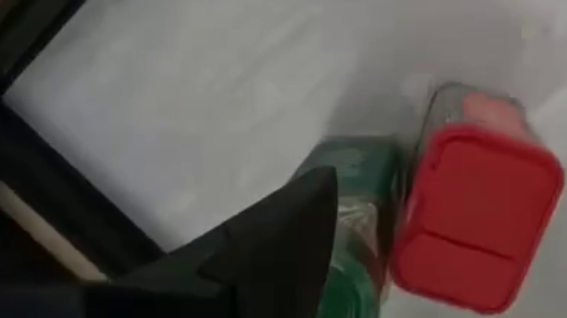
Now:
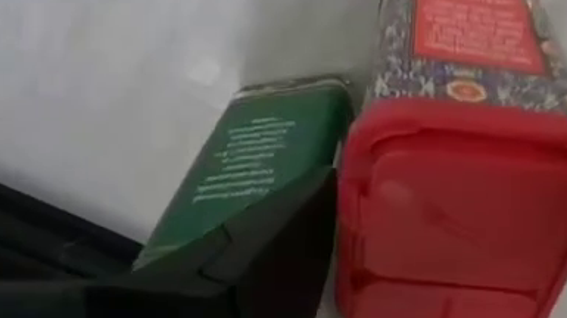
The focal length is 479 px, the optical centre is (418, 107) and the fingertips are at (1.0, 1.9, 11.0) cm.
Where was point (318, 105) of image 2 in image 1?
[384, 150]
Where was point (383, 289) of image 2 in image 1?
[425, 238]
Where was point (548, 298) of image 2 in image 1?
[523, 266]
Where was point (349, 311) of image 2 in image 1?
[397, 256]
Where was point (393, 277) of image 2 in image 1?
[433, 231]
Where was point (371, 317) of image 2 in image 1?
[410, 262]
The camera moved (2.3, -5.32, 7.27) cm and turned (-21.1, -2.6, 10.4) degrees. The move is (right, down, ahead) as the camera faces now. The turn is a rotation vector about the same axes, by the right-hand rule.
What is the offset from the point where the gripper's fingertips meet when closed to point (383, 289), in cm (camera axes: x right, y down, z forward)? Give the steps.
In image 1: (425, 238)
Lens distortion: small
Without the rotation = (425, 238) rotated by (21.1, 2.6, -10.4) degrees = (453, 54)
Disparity in y = 54 - 289 = -235 px
Pixels from centre = 54 - 107 = -53 px
Depth = (focal length * move down - pixels from centre * move ahead) / disparity = (479 * (-5.32) - (-53) * 7.27) / (-235) = (-2548.28 - (-385.31)) / (-235) = -2162.97 / (-235) = 9.2 cm
Right of the camera = (x - centre x) * depth / focal length = (383 - 418) * 9.2 / 479 = -0.7 cm
Down from the camera = (y - centre y) * depth / focal length = (289 - 107) * 9.2 / 479 = 3.5 cm
Offset = (right, down, depth) - fingertips = (-0.7, 3.5, 9.2) - (1.0, 1.9, 11.0) = (-1.7, 1.6, -1.8) cm
Between the fingers? yes
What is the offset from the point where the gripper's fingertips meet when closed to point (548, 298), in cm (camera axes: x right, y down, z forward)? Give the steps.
In image 1: (523, 266)
Lens distortion: small
Without the rotation = (523, 266) rotated by (21.1, 2.6, -10.4) degrees = (552, 63)
Disparity in y = 63 - 298 = -235 px
Pixels from centre = 63 - 107 = -44 px
Depth = (focal length * move down - pixels from centre * move ahead) / disparity = (479 * (-5.32) - (-44) * 7.27) / (-235) = (-2548.28 - (-319.88)) / (-235) = -2228.4 / (-235) = 9.5 cm
Right of the camera = (x - centre x) * depth / focal length = (548 - 418) * 9.5 / 479 = 2.6 cm
Down from the camera = (y - centre y) * depth / focal length = (298 - 107) * 9.5 / 479 = 3.8 cm
Offset = (right, down, depth) - fingertips = (2.6, 3.8, 9.5) - (1.0, 1.9, 11.0) = (1.6, 1.9, -1.5) cm
Between the fingers? maybe
